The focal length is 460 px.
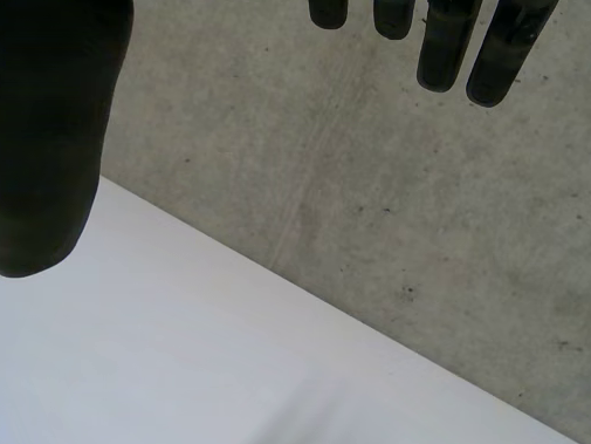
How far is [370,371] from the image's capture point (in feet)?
1.87

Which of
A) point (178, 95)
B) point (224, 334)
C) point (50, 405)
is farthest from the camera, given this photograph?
point (178, 95)

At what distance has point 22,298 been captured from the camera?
0.45m

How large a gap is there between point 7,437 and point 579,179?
63.1 centimetres

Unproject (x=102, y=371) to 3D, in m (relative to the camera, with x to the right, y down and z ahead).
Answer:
(-0.167, 0.130, 0.404)

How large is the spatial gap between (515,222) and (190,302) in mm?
424

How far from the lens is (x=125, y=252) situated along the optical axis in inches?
24.18

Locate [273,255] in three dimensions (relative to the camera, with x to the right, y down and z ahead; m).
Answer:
(-0.035, 0.054, 0.740)

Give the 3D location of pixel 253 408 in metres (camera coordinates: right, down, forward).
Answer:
(-0.039, 0.173, 0.434)

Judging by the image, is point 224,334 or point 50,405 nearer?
point 50,405

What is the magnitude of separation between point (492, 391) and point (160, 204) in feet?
1.96

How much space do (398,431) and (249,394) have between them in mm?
166

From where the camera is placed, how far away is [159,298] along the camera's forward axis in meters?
0.55

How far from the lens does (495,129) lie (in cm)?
59.0

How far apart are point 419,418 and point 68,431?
1.191ft

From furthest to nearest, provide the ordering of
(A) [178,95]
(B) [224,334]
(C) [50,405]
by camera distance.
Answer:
(A) [178,95] > (B) [224,334] > (C) [50,405]

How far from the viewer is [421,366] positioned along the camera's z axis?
2.068 ft

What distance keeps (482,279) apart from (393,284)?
4.76 inches

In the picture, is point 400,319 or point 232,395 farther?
point 400,319

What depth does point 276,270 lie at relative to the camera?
73.9 centimetres

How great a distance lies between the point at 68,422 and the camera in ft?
1.15

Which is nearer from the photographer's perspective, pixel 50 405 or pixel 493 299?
pixel 50 405

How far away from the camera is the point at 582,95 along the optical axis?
54.7cm
